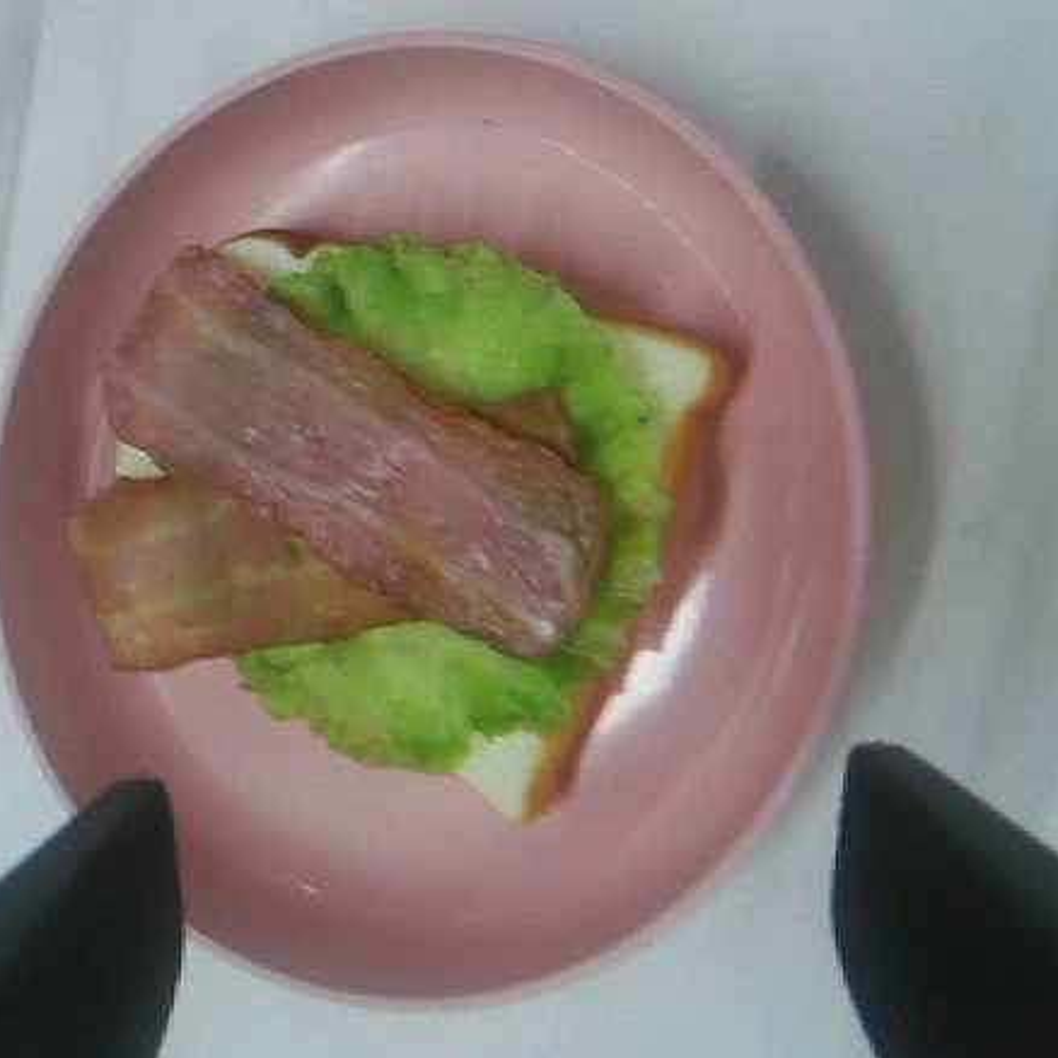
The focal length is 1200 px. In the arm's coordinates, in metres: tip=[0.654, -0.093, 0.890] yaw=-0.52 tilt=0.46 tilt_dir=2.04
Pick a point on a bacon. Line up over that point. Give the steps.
Bacon: pixel (448, 513)
Going straight down, the gripper lands at: (731, 613)
Gap right in the picture ~ -0.054 m
Gap up in the picture ~ 0.021 m
Picture right, in the arm's axes = (cos(yaw), sin(yaw)) = (cos(-0.52), sin(-0.52)) = (0.868, -0.497)
Picture up, in the arm's axes = (-sin(yaw), cos(yaw)) = (0.497, 0.868)
Move = gap right * picture right + gap up * picture up = -0.054 * (0.868, -0.497) + 0.021 * (0.497, 0.868) = (-0.036, 0.045) m
Goal = tip + move = (0.654, -0.093) + (-0.036, 0.045) = (0.618, -0.048) m
Distance to move = sqrt((-0.036)**2 + 0.045**2) = 0.058 m
Already lined up (within 0.02 m)? 0.058 >= 0.02, so no
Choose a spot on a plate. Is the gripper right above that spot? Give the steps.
Plate: pixel (346, 880)
Going straight down, the gripper lands at: (731, 613)
Gap right in the picture ~ -0.087 m
Gap up in the picture ~ -0.069 m
Picture right, in the arm's axes = (cos(yaw), sin(yaw)) = (cos(-0.52), sin(-0.52)) = (0.868, -0.497)
Picture up, in the arm's axes = (-sin(yaw), cos(yaw)) = (0.497, 0.868)
Move = gap right * picture right + gap up * picture up = -0.087 * (0.868, -0.497) + (-0.069) * (0.497, 0.868) = (-0.110, -0.017) m
Goal = tip + move = (0.654, -0.093) + (-0.110, -0.017) = (0.544, -0.110) m
Distance to move = sqrt((-0.110)**2 + (-0.017)**2) = 0.111 m
Lined up (within 0.02 m)? 0.111 >= 0.02, so no
